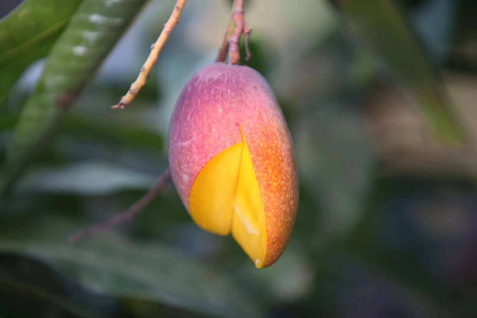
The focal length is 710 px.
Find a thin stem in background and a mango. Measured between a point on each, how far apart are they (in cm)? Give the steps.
Thin stem in background: pixel (125, 213), depth ≈ 41.3 cm
Mango: pixel (235, 160), depth ≈ 34.0 cm
Difference across the image ≈ 7.1 cm
Depth difference = 41.3 − 34.0 = 7.3 cm
Total distance = √(difference across the image² + depth difference²) = √(7.1² + 7.3²) = 10.2 cm
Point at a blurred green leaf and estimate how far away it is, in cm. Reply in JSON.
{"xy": [86, 179], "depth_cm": 55.2}
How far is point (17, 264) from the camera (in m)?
0.523
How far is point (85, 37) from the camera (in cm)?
39.2
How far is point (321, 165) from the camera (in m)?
0.713
